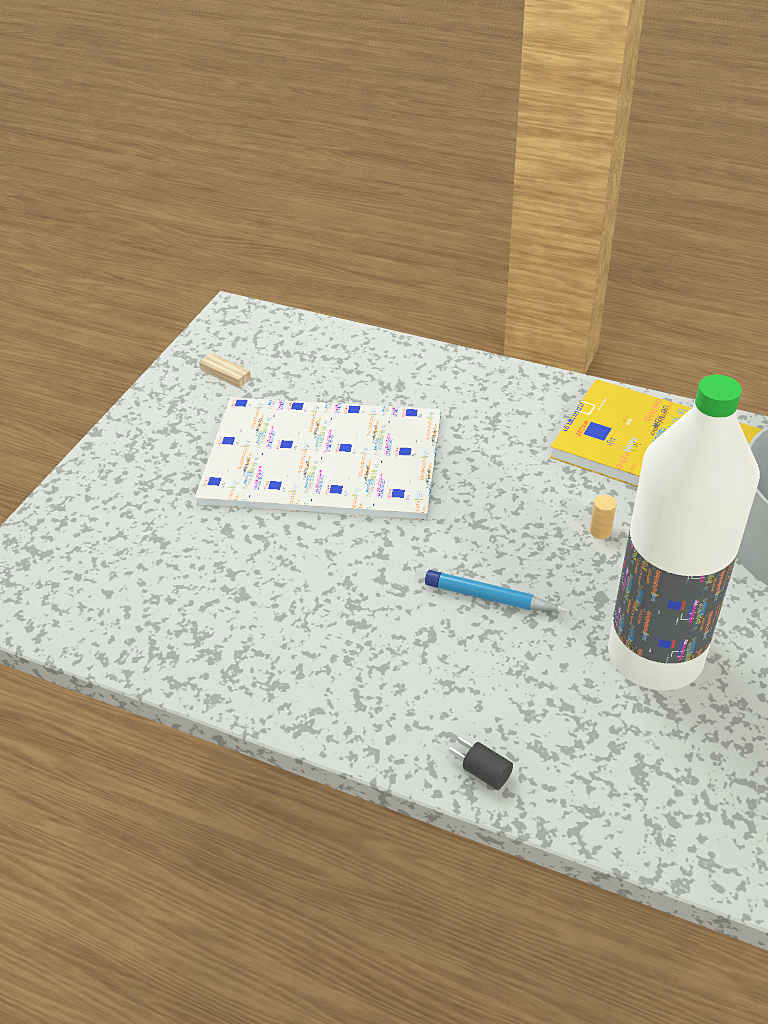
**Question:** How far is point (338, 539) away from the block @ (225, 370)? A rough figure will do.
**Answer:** 12 in

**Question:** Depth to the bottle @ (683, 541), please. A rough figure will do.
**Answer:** 33 in

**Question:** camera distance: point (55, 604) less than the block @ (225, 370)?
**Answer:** Yes

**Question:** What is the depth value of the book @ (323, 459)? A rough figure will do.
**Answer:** 47 in

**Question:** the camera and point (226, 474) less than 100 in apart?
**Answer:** Yes

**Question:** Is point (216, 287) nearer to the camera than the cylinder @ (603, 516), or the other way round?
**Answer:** The cylinder @ (603, 516)

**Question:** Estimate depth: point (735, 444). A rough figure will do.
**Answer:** 31 in

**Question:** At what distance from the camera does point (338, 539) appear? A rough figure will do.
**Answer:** 44 in

